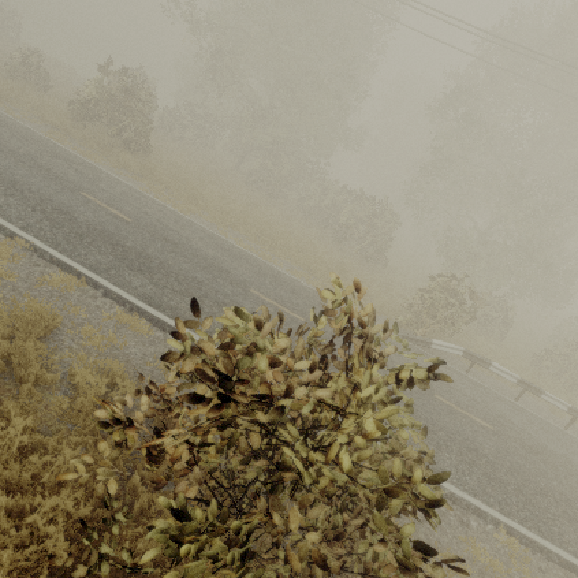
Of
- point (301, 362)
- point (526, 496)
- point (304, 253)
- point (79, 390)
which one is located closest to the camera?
point (301, 362)

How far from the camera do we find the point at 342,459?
2829 mm

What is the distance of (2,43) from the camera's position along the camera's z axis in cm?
3319

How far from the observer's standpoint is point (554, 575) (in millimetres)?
7450

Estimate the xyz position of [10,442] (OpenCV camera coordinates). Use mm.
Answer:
(-3282, 1819, 5031)

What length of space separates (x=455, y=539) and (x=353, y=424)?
225 inches

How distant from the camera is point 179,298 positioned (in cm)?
1011

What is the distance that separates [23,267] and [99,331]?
7.55 feet

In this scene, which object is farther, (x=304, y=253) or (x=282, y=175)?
(x=282, y=175)

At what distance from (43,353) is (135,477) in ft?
8.41

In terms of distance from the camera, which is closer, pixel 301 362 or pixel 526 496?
pixel 301 362

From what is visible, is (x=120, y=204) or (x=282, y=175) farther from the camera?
(x=282, y=175)

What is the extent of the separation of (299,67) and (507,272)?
53.9ft

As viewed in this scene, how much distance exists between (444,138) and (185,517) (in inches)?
961

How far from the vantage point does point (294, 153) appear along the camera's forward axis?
32.1m

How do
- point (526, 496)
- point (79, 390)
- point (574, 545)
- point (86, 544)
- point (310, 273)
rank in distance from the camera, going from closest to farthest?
point (86, 544) → point (79, 390) → point (574, 545) → point (526, 496) → point (310, 273)

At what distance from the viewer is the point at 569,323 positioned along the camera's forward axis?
26.2m

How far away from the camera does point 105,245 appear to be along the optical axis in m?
10.8

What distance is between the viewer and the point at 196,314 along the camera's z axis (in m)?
3.45

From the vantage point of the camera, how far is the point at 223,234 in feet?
55.4

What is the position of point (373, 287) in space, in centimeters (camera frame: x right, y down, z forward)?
(376, 2, 1941)

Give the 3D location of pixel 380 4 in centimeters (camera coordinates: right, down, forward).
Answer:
(521, -1596, 2627)
